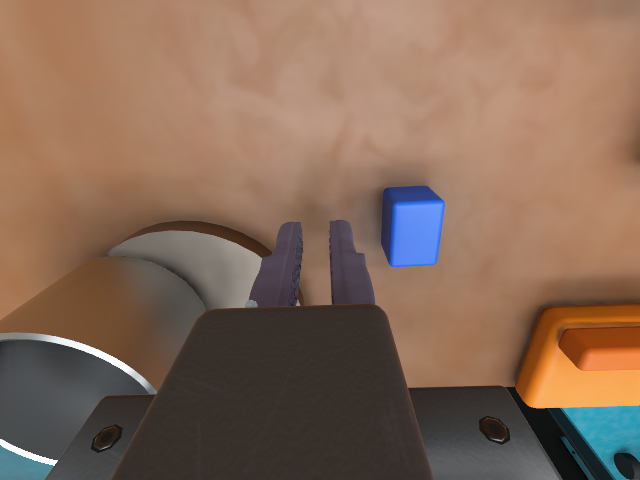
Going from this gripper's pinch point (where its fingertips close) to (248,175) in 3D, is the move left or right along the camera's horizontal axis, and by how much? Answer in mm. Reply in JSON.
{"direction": "left", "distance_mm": 40}

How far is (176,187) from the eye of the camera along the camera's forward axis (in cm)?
18.5

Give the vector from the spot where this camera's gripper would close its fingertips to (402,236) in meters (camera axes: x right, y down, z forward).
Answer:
(0.047, 0.001, -0.002)

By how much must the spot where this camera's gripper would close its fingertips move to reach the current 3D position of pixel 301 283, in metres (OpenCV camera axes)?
(-0.011, 0.034, 0.048)

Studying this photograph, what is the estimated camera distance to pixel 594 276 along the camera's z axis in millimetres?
215

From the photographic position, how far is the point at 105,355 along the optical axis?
0.130 m

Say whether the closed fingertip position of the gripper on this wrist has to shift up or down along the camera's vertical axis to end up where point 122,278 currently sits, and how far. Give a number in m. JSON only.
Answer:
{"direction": "down", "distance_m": 0.024}

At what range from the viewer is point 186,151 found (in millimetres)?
176

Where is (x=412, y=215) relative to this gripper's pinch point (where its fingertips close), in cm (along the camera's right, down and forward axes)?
(5.1, -1.0, -0.7)

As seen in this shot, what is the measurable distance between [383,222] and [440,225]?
3.4 cm

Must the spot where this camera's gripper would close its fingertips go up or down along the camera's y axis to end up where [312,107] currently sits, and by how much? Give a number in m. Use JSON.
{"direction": "up", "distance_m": 0.069}

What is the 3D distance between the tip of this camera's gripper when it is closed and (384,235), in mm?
45

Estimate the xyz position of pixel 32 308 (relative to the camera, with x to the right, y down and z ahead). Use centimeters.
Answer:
(-13.1, 3.1, 14.0)

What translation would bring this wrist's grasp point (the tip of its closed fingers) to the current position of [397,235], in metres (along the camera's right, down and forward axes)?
(0.044, 0.000, -0.002)

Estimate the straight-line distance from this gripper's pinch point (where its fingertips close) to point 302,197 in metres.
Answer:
0.032

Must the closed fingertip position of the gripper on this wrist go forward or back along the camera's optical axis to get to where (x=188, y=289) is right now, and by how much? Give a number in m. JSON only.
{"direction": "forward", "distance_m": 0.024}

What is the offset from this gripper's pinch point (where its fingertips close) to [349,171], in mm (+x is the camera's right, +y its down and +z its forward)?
(20, -38, 12)

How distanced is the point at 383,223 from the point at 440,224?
0.034 metres

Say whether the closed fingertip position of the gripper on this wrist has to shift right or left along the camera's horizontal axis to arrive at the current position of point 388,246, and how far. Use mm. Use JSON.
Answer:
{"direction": "right", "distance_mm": 41}

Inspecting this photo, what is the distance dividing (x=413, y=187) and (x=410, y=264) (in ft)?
0.148
